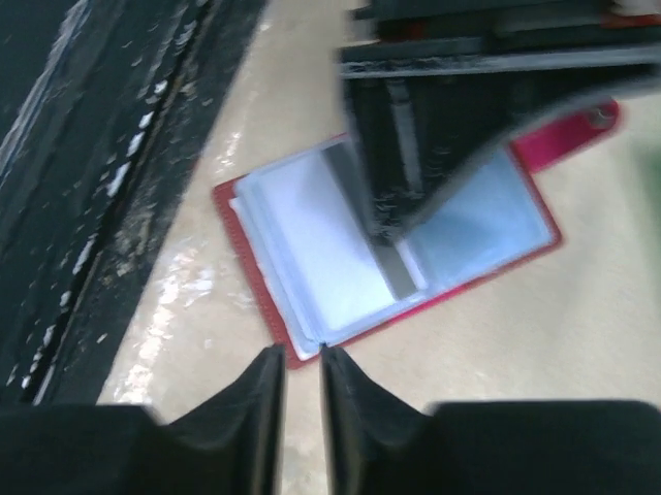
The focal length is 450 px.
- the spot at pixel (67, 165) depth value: 0.238 m.
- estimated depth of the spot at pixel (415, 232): 0.231 m.
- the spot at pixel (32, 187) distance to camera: 0.235 m.
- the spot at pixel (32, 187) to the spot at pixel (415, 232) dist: 0.207 m.
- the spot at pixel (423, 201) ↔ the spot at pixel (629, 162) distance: 0.144 m.
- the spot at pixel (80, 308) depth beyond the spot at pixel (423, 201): 0.057 m.
